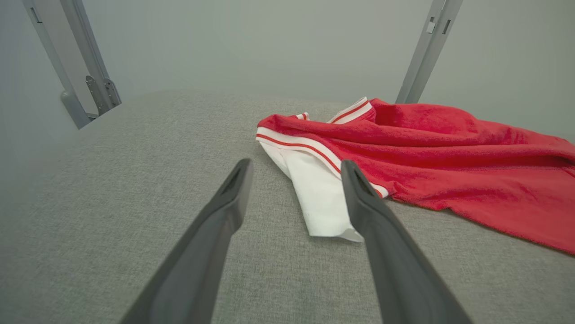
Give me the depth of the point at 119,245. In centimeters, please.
Estimated at 16.5 cm.
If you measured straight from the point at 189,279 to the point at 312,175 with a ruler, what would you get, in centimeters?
Roughly 16.3 cm.
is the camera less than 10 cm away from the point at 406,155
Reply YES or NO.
NO.
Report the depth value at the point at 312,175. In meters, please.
Estimated at 0.212 m.
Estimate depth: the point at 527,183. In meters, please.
Roughly 0.215 m from the viewpoint.
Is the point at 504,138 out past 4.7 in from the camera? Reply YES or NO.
YES.
